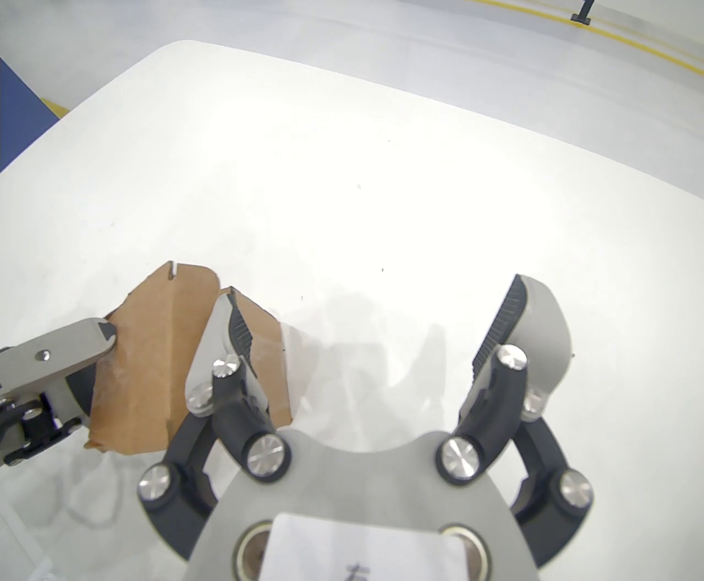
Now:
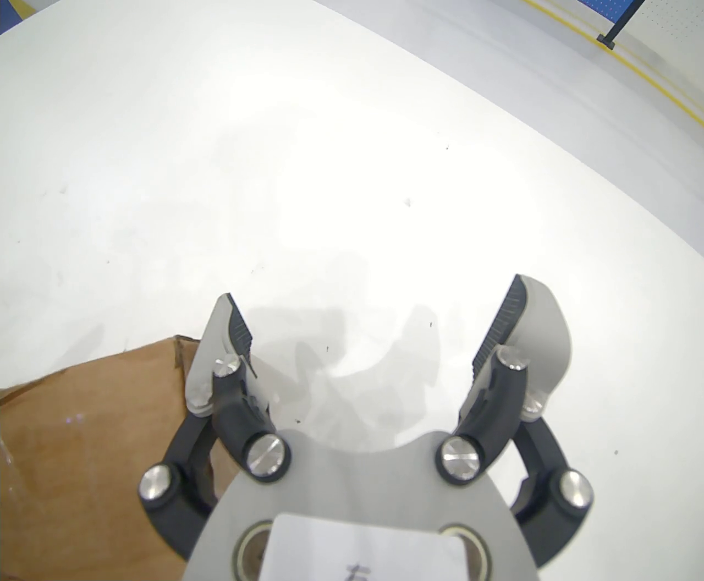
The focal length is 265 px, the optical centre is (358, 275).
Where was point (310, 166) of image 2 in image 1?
[282, 179]
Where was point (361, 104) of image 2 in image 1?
[318, 127]
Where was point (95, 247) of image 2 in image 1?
[139, 259]
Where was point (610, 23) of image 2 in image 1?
[581, 1]
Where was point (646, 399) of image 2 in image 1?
[604, 310]
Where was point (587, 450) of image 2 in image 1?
hidden
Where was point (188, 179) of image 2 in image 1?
[197, 204]
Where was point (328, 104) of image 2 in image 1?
[293, 133]
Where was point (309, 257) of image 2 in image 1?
[285, 240]
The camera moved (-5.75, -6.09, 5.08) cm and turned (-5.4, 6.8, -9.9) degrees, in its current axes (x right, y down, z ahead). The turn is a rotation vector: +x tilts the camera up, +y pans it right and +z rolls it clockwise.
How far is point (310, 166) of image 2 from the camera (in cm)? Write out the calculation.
In image 1: (282, 179)
Lens distortion: small
Without the rotation = (282, 179) rotated by (5.4, -6.8, 9.9) degrees = (264, 129)
Disparity in x = 264 - 310 = -46 px
Pixels from centre = 264 - 358 = -94 px
Depth = (focal length * move right - pixels from centre * move ahead) / disparity = (265 * (-5.75) - (-94) * 5.08) / (-46) = (-1523.75 - (-477.52)) / (-46) = -1046.23 / (-46) = 22.7 cm
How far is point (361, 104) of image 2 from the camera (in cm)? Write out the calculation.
In image 1: (318, 127)
Lens distortion: small
Without the rotation = (318, 127) rotated by (5.4, -6.8, 9.9) degrees = (313, 81)
Disparity in x = 313 - 361 = -48 px
Pixels from centre = 313 - 358 = -45 px
Depth = (focal length * move right - pixels from centre * move ahead) / disparity = (265 * (-5.75) - (-45) * 5.08) / (-48) = (-1523.75 - (-228.6)) / (-48) = -1295.15 / (-48) = 27.0 cm
